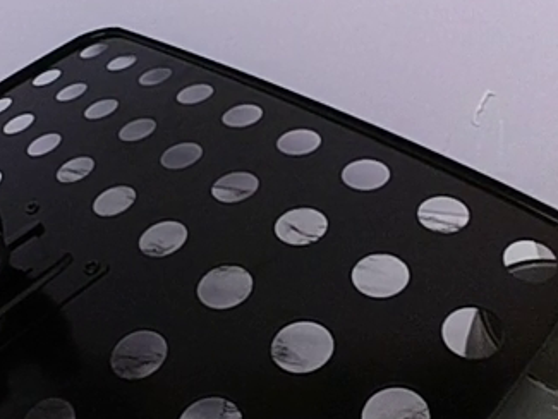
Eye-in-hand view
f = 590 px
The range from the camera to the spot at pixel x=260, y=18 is 17.0 inches.
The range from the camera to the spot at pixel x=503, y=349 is 7.5 inches.
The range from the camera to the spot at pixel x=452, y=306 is 8.1 inches.
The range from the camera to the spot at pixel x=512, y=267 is 8.4 inches.
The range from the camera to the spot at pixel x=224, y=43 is 17.6 inches.
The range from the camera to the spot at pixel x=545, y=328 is 7.6 inches.
